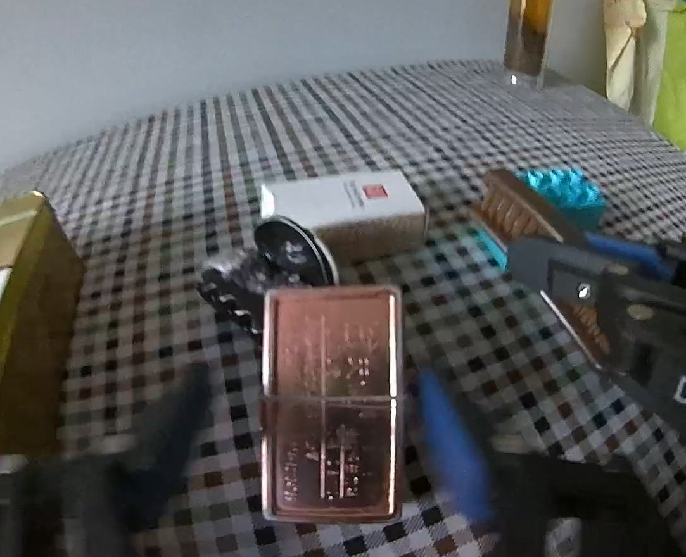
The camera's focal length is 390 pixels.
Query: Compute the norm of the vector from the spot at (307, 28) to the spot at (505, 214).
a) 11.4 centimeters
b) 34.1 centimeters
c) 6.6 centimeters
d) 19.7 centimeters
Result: b
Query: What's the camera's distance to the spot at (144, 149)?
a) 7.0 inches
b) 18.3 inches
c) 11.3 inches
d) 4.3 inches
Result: c
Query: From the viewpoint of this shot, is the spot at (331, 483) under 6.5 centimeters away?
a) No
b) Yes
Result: a
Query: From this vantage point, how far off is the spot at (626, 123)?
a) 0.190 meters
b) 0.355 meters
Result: b
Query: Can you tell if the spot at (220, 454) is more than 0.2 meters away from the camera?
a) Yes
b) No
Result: b
